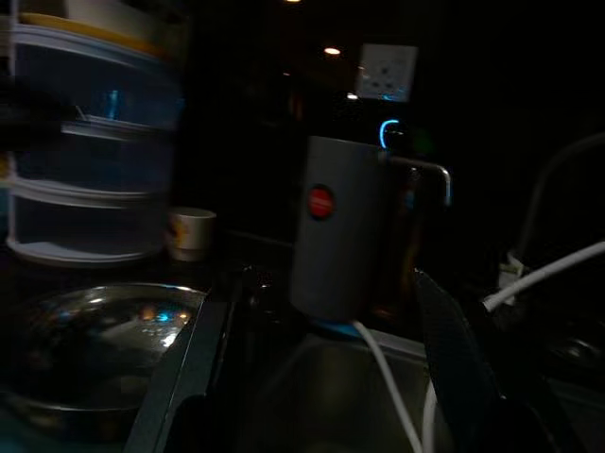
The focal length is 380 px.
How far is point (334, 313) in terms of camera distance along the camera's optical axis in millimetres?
520

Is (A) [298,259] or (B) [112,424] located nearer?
(B) [112,424]

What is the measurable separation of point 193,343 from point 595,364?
59.5 cm

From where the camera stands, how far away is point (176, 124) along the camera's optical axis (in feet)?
2.11

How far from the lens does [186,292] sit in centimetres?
45.0

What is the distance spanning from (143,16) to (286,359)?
1.677 feet

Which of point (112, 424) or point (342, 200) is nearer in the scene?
point (112, 424)

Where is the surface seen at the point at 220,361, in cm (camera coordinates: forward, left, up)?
(7.3, 1.6, -2.7)

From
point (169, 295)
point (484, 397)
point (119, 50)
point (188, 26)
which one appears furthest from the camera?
point (188, 26)

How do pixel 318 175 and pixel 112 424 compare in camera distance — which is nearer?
pixel 112 424

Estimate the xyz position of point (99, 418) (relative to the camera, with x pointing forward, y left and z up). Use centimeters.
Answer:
(24.0, 12.8, -12.5)

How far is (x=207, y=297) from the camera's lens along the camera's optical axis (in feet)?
0.30

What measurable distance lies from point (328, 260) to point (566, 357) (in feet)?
1.11

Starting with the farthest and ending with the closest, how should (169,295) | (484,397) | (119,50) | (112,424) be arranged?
(119,50), (169,295), (112,424), (484,397)

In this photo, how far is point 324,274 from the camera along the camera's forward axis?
505 millimetres

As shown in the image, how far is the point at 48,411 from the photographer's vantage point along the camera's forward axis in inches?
9.25

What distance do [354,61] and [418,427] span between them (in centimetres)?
51.8

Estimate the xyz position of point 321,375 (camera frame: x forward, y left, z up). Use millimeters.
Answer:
(499, -26, -202)

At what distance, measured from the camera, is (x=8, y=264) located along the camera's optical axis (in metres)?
0.52

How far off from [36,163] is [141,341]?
34.7 centimetres

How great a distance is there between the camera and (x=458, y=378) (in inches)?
3.13

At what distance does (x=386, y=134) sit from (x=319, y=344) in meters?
0.33

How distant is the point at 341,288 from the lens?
20.09 inches
